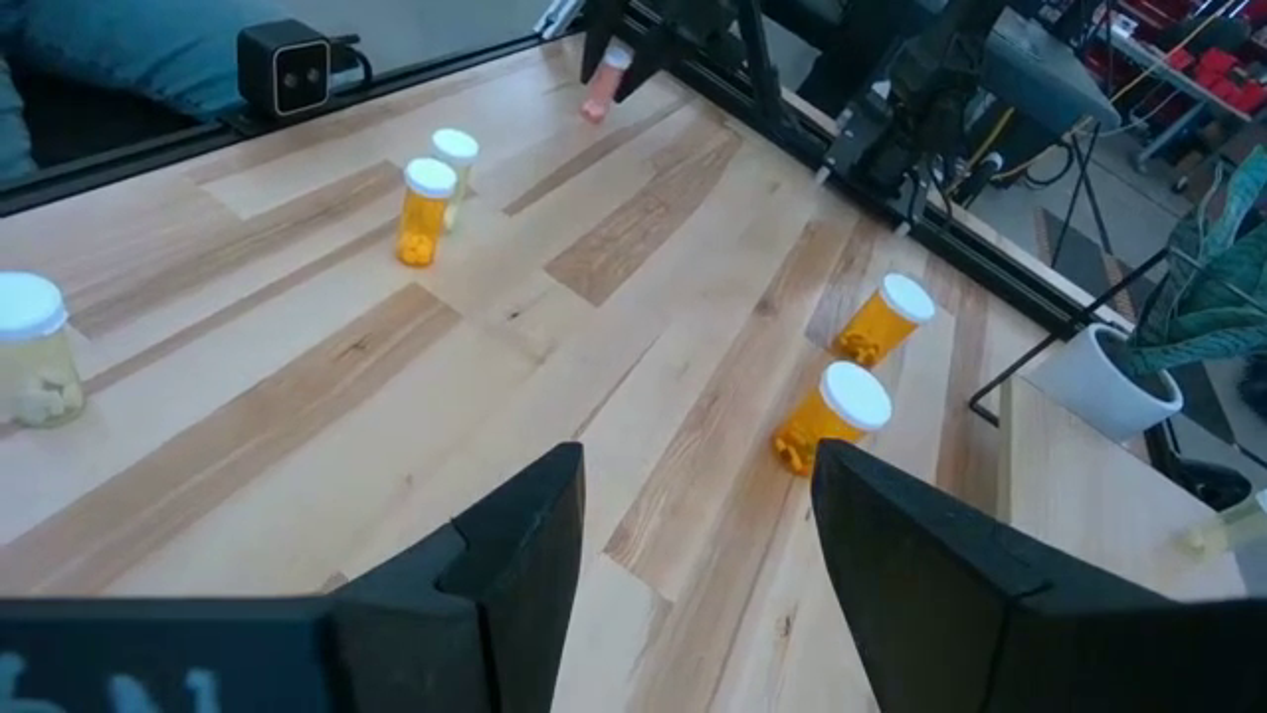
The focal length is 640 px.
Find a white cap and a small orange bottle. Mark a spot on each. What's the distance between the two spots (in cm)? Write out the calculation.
White cap: at (32, 307), depth ≈ 21.6 cm
Small orange bottle: at (428, 177), depth ≈ 34.5 cm
Gap in the image plane ≈ 12.2 cm
Depth gap = 34.5 − 21.6 = 12.9 cm
Total distance = √(gap in the image plane² + depth gap²) = √(12.2² + 12.9²) = 17.8 cm
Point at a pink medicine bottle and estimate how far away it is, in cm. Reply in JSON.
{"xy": [604, 80], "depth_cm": 59.0}
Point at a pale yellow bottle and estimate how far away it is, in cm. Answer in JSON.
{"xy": [456, 147], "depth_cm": 37.0}
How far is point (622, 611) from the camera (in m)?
0.30
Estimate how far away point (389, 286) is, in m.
0.37
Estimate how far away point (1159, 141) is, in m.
4.92
